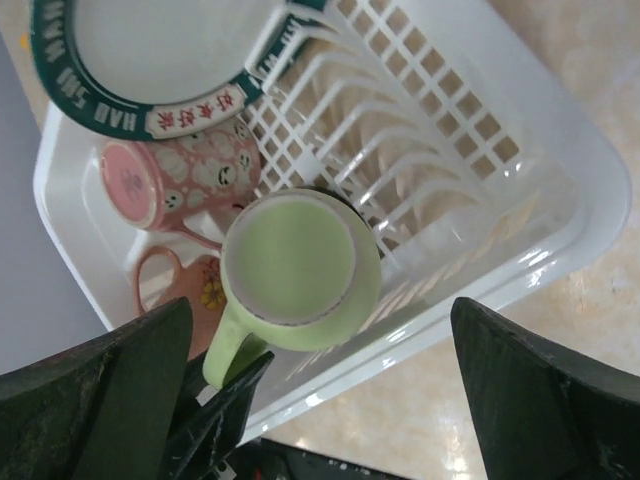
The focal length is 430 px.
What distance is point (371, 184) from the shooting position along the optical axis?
1.194ft

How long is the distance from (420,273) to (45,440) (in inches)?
10.25

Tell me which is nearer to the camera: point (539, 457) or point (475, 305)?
point (539, 457)

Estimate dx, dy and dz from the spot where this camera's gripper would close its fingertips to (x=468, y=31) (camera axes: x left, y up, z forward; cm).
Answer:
(-5.5, 9.9, 1.0)

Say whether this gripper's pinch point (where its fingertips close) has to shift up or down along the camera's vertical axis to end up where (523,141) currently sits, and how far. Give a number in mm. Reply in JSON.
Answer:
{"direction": "up", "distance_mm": 87}

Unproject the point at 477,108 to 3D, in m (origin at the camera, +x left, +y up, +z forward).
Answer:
(-0.109, 0.091, 0.295)

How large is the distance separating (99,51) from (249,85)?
0.13 metres

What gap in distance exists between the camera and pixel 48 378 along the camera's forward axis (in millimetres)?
79

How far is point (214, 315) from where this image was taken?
16.23 inches

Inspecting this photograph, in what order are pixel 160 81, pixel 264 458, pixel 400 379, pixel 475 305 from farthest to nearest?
pixel 264 458
pixel 400 379
pixel 160 81
pixel 475 305

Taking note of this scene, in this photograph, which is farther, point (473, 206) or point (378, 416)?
point (378, 416)

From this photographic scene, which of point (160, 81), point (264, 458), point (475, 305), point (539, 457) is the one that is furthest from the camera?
point (264, 458)

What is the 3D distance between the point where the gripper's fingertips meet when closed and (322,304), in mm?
21

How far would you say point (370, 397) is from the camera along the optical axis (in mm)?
461

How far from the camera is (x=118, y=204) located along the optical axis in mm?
380

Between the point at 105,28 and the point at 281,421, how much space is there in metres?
0.28

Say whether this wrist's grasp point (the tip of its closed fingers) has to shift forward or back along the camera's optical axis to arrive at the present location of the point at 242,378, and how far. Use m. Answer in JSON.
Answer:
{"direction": "forward", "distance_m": 0.077}

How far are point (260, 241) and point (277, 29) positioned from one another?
0.21 metres

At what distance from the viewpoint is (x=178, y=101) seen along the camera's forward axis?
343 mm

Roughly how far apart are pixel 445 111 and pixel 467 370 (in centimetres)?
22.6

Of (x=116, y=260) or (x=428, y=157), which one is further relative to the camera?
(x=116, y=260)

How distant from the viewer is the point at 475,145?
0.999ft

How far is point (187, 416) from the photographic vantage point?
0.756 ft

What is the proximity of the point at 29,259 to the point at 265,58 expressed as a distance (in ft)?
2.02

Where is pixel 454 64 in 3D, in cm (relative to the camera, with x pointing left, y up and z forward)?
(-9.3, 12.1, 29.4)

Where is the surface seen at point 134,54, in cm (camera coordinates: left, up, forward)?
(12.1, 12.1, 28.4)

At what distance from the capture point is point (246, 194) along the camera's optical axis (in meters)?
0.43
